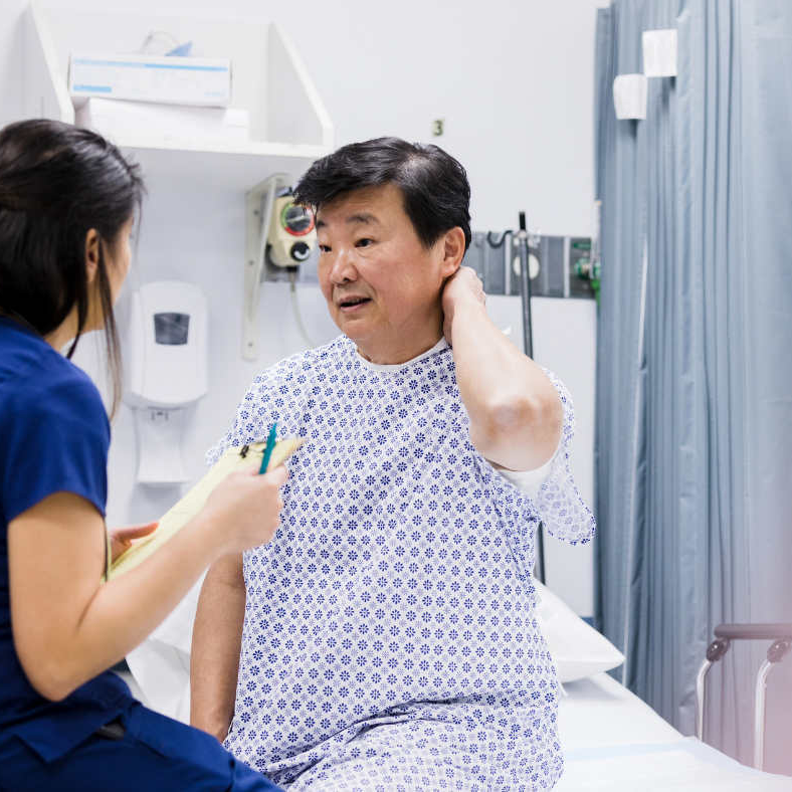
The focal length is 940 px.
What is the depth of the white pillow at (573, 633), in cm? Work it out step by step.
Opposite edges: (533, 583), (624, 661)
Physical size: about 26.5 cm
Size in the image = sqrt((624 - 533)^2 + (661 - 583)^2) = 120 px
Distance = focal length * physical size / size in the image = 940 * 26.5 / 120 = 207.6 cm
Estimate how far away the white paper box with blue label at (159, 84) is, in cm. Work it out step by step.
Opposite edges: (69, 74), (230, 84)
Physical size: about 35.6 cm
Size in the image = sqrt((230 - 69)^2 + (84 - 74)^2) = 161 px
Distance = focal length * physical size / size in the image = 940 * 35.6 / 161 = 207.9 cm
